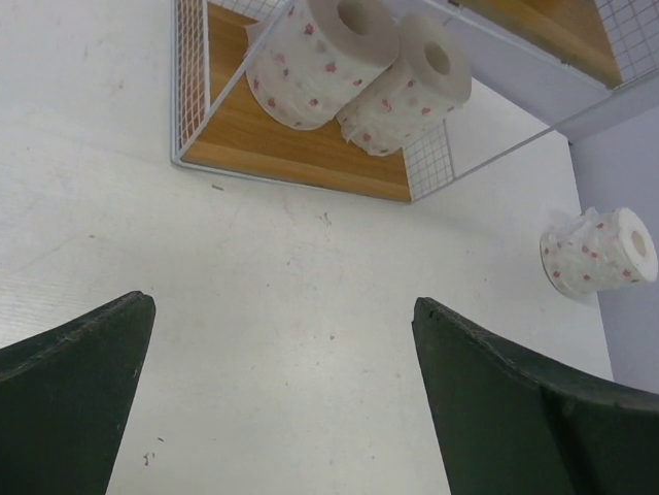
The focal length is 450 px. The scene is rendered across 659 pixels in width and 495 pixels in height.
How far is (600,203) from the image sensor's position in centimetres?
88.7

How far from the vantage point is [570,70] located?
353 millimetres

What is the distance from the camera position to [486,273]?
24.93 inches

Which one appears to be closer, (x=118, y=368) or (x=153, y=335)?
(x=118, y=368)

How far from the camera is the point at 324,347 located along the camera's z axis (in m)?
0.441

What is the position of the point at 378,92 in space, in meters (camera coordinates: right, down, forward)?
(0.050, -0.161, 0.469)

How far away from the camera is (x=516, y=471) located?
0.265 feet

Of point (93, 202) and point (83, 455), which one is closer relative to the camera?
point (83, 455)

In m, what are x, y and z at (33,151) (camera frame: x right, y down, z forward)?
(-0.231, -0.075, 0.330)

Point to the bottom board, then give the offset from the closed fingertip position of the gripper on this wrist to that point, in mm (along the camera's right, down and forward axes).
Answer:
[296, 154], offset (-19, -117, 320)

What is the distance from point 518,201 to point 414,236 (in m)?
0.268

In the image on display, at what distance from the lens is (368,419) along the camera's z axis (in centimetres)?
44.6

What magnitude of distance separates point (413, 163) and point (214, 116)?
286 millimetres

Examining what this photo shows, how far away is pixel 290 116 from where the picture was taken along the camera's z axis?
1.492ft

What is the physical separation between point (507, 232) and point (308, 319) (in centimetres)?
39.7

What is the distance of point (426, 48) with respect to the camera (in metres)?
0.476

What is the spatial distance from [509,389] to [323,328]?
36.8 centimetres

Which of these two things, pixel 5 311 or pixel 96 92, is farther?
pixel 96 92
